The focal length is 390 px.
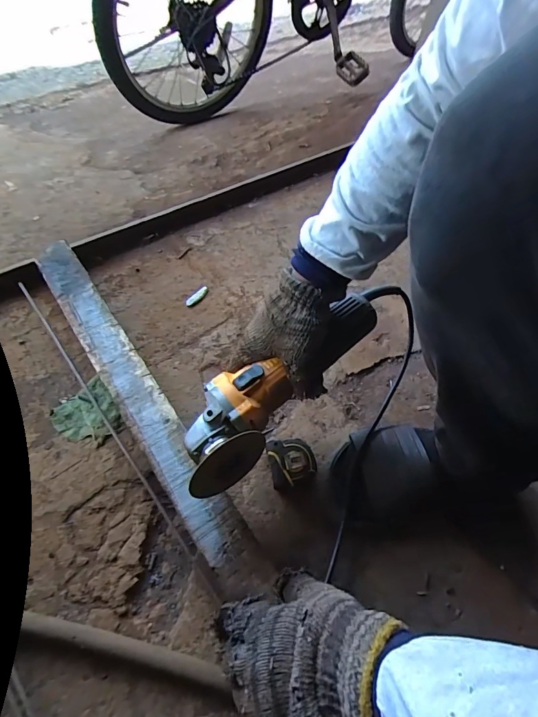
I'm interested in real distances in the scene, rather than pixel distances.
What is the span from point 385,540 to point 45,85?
2.063m

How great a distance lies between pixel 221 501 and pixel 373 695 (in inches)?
8.84

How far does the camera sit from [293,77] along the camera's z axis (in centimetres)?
143.7

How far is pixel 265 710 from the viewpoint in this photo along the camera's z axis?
0.294m

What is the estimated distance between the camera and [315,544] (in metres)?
0.450

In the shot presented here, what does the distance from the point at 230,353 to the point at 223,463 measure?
0.245m

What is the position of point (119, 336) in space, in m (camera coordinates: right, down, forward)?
(-0.210, -0.031, 0.547)

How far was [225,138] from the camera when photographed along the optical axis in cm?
102.1

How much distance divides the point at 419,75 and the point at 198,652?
0.558 m

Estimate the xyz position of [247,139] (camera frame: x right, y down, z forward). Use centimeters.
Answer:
(-5.6, -56.7, 100.7)

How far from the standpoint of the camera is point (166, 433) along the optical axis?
1.550ft

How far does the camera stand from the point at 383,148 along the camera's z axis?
32.5 cm

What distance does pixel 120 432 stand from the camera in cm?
52.1

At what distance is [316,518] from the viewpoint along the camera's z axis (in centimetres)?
46.2

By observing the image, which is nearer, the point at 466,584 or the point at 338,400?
the point at 466,584

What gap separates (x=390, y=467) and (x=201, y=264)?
469mm

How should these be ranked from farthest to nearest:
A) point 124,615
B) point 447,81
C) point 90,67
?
point 90,67
point 124,615
point 447,81

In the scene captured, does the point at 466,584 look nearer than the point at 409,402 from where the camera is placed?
Yes

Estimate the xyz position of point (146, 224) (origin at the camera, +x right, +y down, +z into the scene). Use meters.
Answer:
(-0.227, -0.249, 0.722)

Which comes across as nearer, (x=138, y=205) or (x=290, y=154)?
(x=138, y=205)

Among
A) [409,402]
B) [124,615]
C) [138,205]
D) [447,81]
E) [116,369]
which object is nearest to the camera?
[447,81]

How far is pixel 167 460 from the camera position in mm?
455

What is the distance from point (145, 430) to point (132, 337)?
0.638 feet
